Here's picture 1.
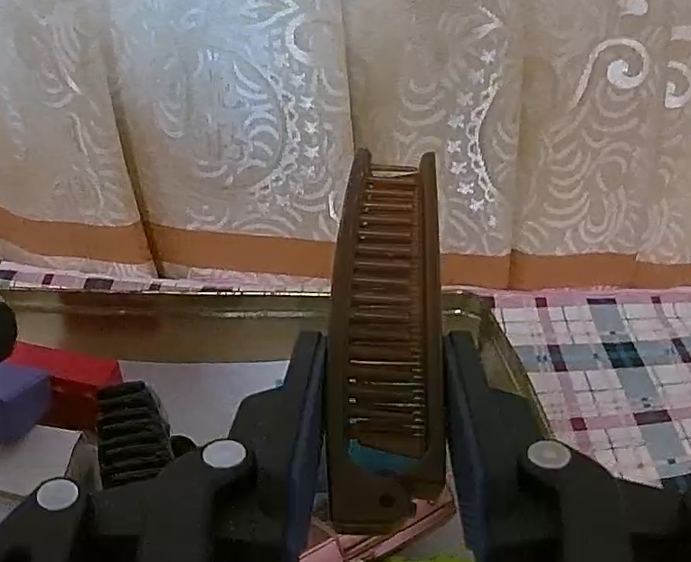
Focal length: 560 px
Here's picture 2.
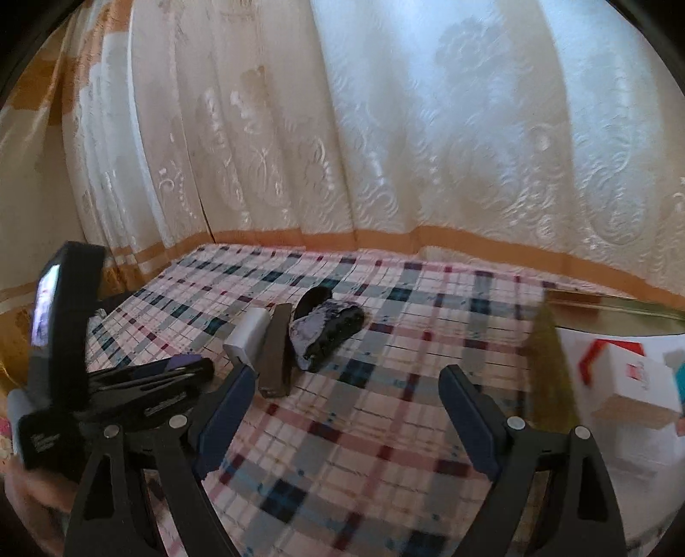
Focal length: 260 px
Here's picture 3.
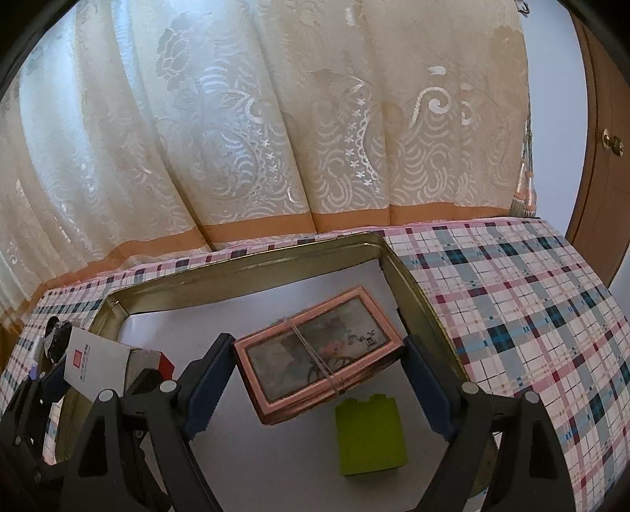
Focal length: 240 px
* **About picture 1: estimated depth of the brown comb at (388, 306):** 11.9 cm
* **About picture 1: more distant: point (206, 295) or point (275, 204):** point (275, 204)
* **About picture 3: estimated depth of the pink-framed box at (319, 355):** 10.1 cm
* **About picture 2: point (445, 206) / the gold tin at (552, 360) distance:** 22.8 cm
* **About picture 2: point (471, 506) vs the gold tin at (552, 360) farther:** the gold tin at (552, 360)
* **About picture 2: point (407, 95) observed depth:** 23.0 cm
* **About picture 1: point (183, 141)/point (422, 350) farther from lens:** point (183, 141)
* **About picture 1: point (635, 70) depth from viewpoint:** 26.8 cm
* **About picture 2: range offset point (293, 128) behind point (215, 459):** 20.8 cm
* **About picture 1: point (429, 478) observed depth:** 10.0 cm
